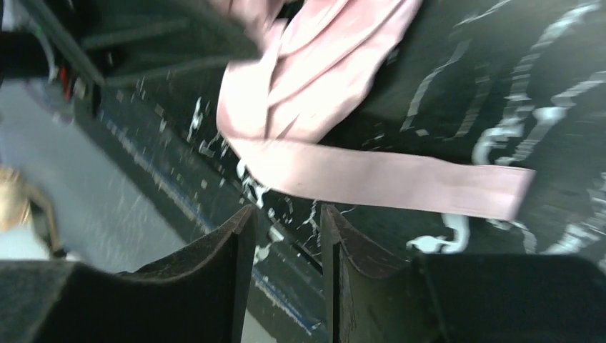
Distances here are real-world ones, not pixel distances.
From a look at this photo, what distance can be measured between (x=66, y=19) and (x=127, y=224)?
37.1 centimetres

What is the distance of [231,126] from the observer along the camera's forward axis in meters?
0.172

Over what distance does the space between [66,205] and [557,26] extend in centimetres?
70.8

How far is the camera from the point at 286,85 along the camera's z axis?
0.164 m

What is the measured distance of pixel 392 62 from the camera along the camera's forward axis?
0.570ft

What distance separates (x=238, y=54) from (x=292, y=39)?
0.029m

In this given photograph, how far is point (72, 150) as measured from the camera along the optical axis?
1.530 ft

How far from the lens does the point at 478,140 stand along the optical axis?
162mm

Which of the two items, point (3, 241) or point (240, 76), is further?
point (3, 241)

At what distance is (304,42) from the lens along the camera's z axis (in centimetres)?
15.8

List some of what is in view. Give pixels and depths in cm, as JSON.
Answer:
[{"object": "pink strap", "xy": [401, 179], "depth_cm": 16.4}]

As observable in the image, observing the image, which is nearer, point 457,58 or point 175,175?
point 457,58

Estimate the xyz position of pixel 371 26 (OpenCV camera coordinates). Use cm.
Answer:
(3.3, -7.2, 14.9)

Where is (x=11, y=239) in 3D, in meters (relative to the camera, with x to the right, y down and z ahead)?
(-0.734, 0.161, 0.770)

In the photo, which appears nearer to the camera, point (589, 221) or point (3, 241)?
point (589, 221)

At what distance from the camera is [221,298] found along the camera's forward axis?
0.279ft

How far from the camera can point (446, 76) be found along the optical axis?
161 mm

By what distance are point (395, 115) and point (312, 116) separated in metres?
0.052
